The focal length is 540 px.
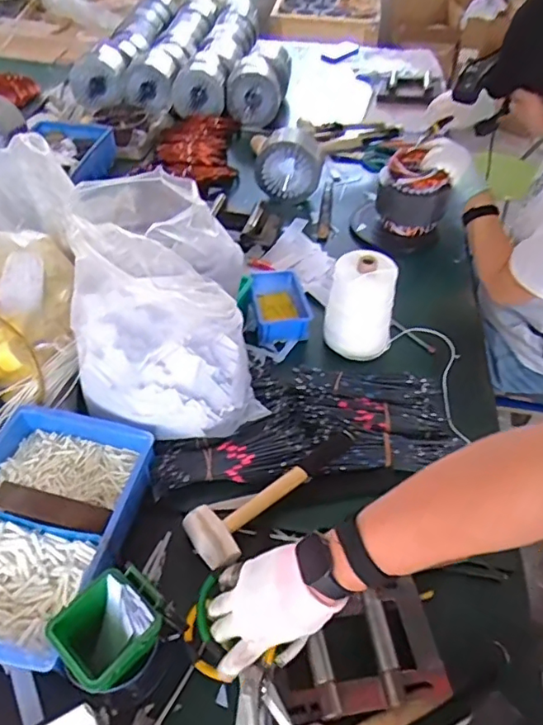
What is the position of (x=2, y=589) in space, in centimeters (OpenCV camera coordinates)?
(-30.9, 26.1, 61.4)

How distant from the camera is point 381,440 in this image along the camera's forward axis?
30.83 inches

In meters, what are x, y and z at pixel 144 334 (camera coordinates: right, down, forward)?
(-0.174, -0.039, 0.733)

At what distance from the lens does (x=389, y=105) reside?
1.859 metres

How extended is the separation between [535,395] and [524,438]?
3.321 feet

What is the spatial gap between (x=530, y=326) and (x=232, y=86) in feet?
3.639

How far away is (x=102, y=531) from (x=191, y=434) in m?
0.175

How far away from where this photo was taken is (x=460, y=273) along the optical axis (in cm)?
116.2

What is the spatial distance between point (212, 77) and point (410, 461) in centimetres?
135.6

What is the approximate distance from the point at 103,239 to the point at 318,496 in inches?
18.91

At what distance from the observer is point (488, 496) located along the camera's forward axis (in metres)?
0.397

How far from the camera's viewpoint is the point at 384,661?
0.575m

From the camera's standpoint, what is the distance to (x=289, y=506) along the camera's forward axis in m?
0.778

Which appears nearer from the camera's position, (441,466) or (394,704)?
(441,466)

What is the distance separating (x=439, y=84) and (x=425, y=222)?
90.0 cm

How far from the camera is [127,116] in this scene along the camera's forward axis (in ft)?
5.270

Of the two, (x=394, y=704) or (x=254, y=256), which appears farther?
(x=254, y=256)

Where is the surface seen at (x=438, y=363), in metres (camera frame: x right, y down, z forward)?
(0.303, 0.002, 0.969)

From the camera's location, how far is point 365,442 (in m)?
0.776

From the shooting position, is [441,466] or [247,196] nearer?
[441,466]

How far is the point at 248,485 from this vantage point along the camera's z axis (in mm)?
747

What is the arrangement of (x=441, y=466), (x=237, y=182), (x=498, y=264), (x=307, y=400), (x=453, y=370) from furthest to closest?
(x=237, y=182) → (x=498, y=264) → (x=453, y=370) → (x=307, y=400) → (x=441, y=466)

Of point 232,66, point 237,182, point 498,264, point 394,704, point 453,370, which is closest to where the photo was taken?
point 394,704
